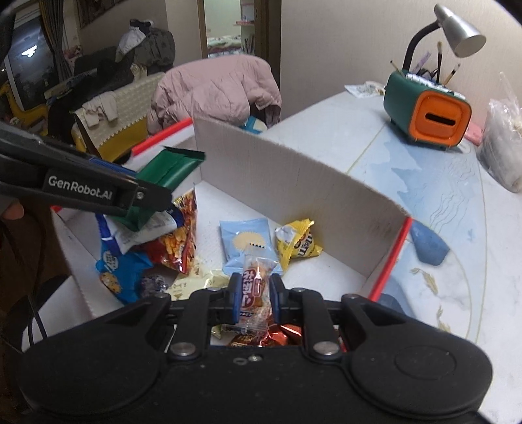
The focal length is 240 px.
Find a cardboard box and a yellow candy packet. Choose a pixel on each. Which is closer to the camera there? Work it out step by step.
Cardboard box: pixel (249, 177), depth ~ 28.7 cm
Yellow candy packet: pixel (294, 239), depth ~ 24.2 cm
Compare the depths: 24.2 < 28.7
Closer to the camera: yellow candy packet
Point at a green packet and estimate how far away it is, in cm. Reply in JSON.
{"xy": [173, 165], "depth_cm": 18.5}
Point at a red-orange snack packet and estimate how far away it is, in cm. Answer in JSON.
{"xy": [173, 250], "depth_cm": 22.0}
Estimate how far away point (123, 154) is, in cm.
151.3
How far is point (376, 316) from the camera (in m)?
0.075
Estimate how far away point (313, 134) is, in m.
0.454
